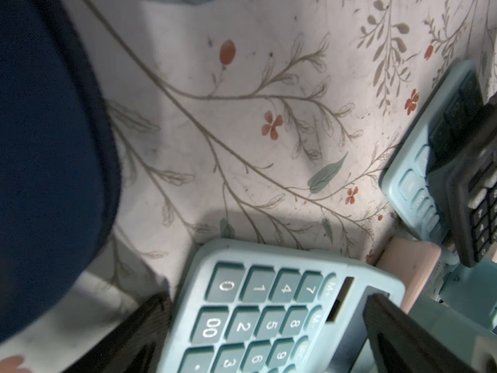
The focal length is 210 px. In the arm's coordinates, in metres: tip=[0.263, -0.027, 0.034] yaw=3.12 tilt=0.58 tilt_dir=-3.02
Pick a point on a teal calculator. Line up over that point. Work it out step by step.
Teal calculator: at (269, 311)
Where the gripper would land: (255, 293)
Gap right in the picture ≈ 0.006 m
Gap up in the picture ≈ -0.015 m
Picture right, in the arm's axes = (cos(yaw), sin(yaw)) = (cos(3.12), sin(3.12)) = (-1.000, 0.022)
Picture up, in the arm's axes = (-sin(yaw), cos(yaw)) = (-0.022, -1.000)
Move = gap right * picture right + gap up * picture up = 0.006 * (-1.000, 0.022) + (-0.015) * (-0.022, -1.000) = (-0.006, 0.015) m
Target = tip + move = (0.263, -0.027) + (-0.006, 0.015) = (0.257, -0.012) m
Length of the move = sqrt((-0.006)^2 + 0.015^2) = 0.016 m
Lined up before moving (within 0.02 m)? 0.016 < 0.02, so yes
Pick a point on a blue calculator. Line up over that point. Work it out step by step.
Blue calculator: at (457, 101)
Where the gripper would land: (255, 293)
Gap right in the picture ≈ 0.180 m
Gap up in the picture ≈ 0.077 m
Picture right, in the arm's axes = (cos(yaw), sin(yaw)) = (cos(3.12), sin(3.12)) = (-1.000, 0.022)
Picture up, in the arm's axes = (-sin(yaw), cos(yaw)) = (-0.022, -1.000)
Move = gap right * picture right + gap up * picture up = 0.180 * (-1.000, 0.022) + 0.077 * (-0.022, -1.000) = (-0.182, -0.073) m
Target = tip + move = (0.263, -0.027) + (-0.182, -0.073) = (0.081, -0.100) m
Length of the move = sqrt((-0.182)^2 + (-0.073)^2) = 0.196 m
Lined up before moving (within 0.02 m)? 0.196 >= 0.02, so no
